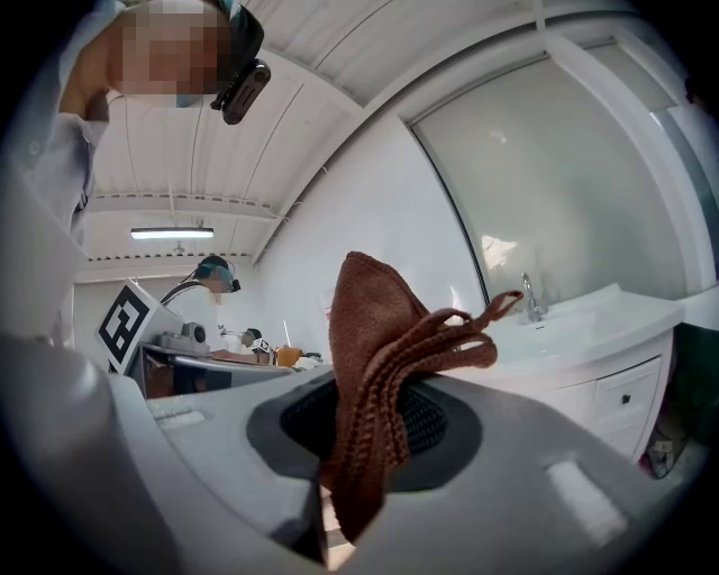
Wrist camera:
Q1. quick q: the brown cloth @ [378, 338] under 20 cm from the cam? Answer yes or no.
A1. Yes

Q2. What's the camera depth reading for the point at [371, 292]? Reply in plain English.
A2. Depth: 9.6 cm.

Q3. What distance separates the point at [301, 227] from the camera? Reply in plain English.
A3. The depth is 232.5 cm.

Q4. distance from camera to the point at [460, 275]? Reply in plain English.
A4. It's roughly 99.0 cm from the lens.

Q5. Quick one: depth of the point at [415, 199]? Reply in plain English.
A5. 117.7 cm, roughly.

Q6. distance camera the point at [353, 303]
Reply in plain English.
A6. Somewhere near 9.5 cm.

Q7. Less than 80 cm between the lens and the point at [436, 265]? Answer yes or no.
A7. No

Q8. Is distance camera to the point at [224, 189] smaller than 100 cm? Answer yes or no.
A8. No

